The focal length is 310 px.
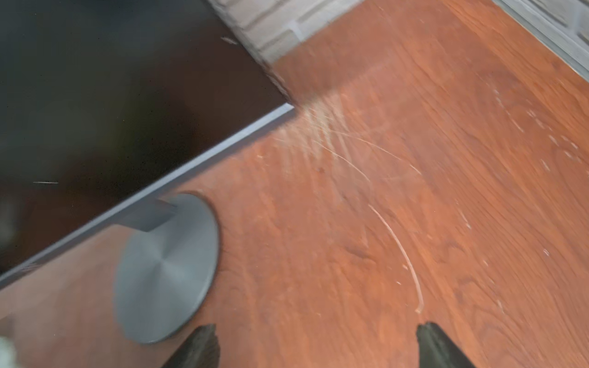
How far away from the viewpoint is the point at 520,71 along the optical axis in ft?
1.118

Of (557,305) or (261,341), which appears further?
(261,341)

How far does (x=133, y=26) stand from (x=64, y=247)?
0.232 metres

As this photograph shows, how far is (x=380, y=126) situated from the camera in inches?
15.94

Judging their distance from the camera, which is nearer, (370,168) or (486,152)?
(486,152)

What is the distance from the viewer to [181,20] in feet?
0.529

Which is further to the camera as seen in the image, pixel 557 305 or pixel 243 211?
pixel 243 211

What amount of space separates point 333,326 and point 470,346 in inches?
5.29

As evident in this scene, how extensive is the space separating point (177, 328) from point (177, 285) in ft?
0.173

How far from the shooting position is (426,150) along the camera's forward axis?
361mm

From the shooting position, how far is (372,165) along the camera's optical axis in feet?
1.277

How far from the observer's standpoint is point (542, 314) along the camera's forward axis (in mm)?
258

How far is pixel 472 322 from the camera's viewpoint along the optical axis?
11.05 inches

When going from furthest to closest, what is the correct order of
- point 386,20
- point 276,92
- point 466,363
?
1. point 386,20
2. point 276,92
3. point 466,363

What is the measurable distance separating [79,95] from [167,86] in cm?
4.7

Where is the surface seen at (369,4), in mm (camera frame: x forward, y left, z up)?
(512, -129, 288)

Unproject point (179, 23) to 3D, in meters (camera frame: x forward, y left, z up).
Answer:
(0.163, 0.059, 0.078)

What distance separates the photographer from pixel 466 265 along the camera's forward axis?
29.9 centimetres

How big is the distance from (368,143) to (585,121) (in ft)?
0.751

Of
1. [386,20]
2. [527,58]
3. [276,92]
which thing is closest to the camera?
[276,92]

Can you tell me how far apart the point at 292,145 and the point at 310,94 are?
90 mm

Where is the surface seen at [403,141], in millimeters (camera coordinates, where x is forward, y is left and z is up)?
(380, -138, 51)

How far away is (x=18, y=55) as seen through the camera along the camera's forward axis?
0.524 ft
